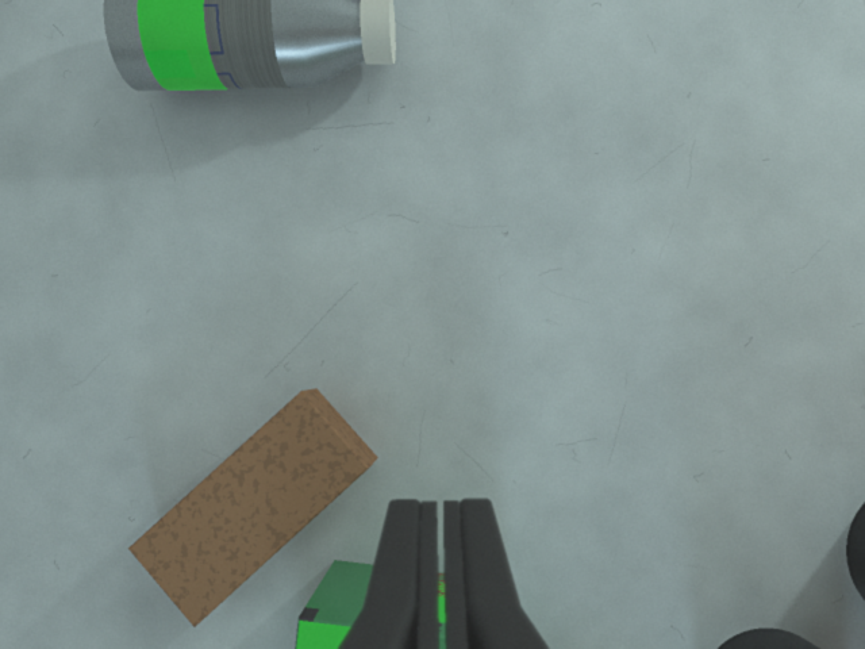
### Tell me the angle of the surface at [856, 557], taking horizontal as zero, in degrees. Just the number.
90

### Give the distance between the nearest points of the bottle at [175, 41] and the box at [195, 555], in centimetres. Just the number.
14.2

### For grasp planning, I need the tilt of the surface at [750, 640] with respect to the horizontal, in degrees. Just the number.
86

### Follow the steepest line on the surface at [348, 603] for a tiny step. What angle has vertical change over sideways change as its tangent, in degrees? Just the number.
90

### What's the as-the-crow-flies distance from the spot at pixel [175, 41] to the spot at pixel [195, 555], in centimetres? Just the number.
22.4

